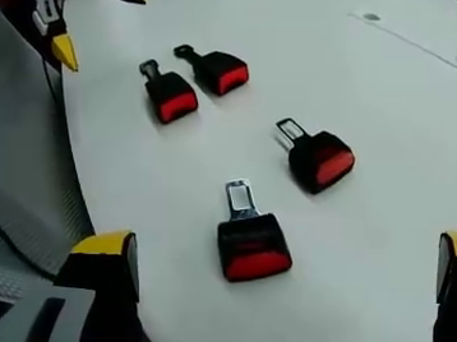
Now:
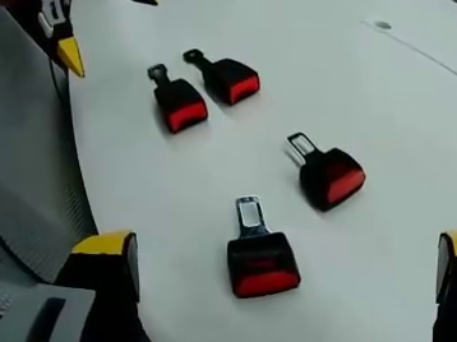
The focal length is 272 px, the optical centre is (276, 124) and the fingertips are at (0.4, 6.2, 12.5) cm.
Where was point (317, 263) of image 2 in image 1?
[308, 244]
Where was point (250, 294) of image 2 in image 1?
[242, 277]
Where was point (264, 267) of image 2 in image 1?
[255, 248]
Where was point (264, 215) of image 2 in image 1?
[254, 198]
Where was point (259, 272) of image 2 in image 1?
[250, 253]
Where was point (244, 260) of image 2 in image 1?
[234, 243]
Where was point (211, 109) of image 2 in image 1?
[201, 99]
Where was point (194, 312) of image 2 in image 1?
[189, 302]
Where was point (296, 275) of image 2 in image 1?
[287, 256]
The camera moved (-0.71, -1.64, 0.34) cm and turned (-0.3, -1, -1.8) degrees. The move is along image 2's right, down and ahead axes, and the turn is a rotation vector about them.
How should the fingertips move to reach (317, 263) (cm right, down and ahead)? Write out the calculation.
In image 1: (308, 244)
Lens distortion: too large to triangulate
Depth ~ 20.9 cm
Right of the camera ~ 3.4 cm
Down from the camera ~ 11.9 cm
From the fingertips = (right, down, depth) - fingertips = (3.4, 11.9, 20.9) - (0.4, 6.2, 12.5) = (3.0, 5.7, 8.4) cm
Would closing now pinch that exact spot? no
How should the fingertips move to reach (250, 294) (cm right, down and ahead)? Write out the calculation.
In image 1: (242, 277)
Lens distortion: too large to triangulate
Depth ~ 18.1 cm
Right of the camera ~ -2.0 cm
Down from the camera ~ 13.3 cm
From the fingertips = (right, down, depth) - fingertips = (-2.0, 13.3, 18.1) - (0.4, 6.2, 12.5) = (-2.4, 7.1, 5.6) cm
Would closing now pinch that exact spot? no
